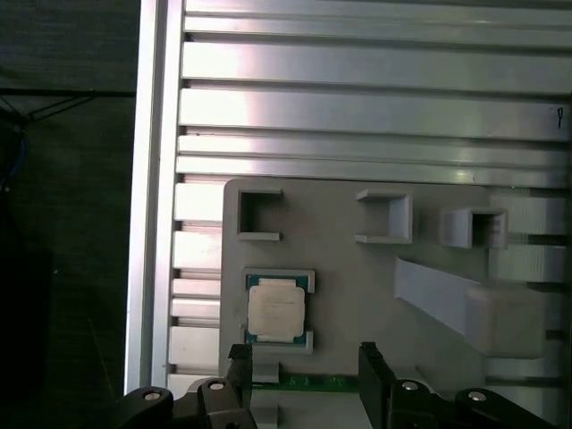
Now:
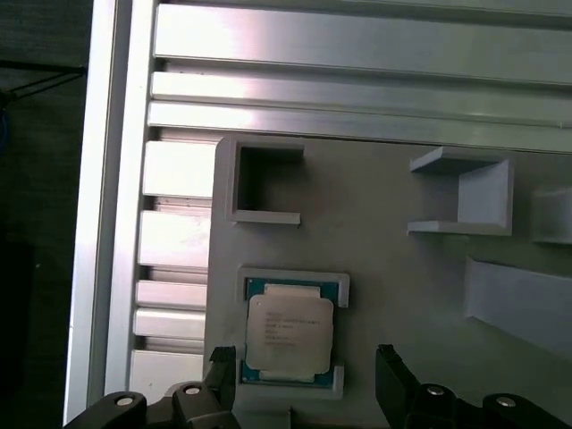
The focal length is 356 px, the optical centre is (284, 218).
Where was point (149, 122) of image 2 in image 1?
[177, 170]
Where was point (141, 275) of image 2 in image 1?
[175, 275]
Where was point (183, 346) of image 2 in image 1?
[205, 323]
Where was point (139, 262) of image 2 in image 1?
[173, 266]
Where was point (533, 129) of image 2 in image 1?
[440, 168]
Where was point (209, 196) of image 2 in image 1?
[220, 220]
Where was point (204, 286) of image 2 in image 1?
[218, 281]
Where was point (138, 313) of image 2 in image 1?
[174, 301]
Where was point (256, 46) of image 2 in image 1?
[250, 116]
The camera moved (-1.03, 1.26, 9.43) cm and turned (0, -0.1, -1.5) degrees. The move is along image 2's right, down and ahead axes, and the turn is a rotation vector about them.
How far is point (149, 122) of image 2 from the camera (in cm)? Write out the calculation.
Same point in image 1: (177, 170)
Lens distortion: small
With the camera's turn undone = (177, 170) rotated by (0, 0.1, 1.5) degrees = (179, 167)
Parallax in y = 167 - 122 = 45 px
Pixels from centre = 167 - 218 = -51 px
Depth = (focal length × move down - pixels from centre × move ahead) / parallax = (356 × 1.26 - (-51) × 9.43) / 45 = (448.56 - (-480.93)) / 45 = 929.49 / 45 = 20.7 cm
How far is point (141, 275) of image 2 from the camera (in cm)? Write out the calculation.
Same point in image 1: (175, 275)
Lens distortion: small
With the camera's turn undone = (175, 275) rotated by (0, 0.1, 1.5) degrees = (174, 272)
Parallax in x = 174 - 141 = 33 px
Pixels from centre = 174 - 284 = -110 px
Depth = (focal length × move right - pixels from centre × move ahead) / parallax = (356 × (-1.03) - (-110) × 9.43) / 33 = (-366.68 - (-1037.3)) / 33 = 670.62 / 33 = 20.3 cm
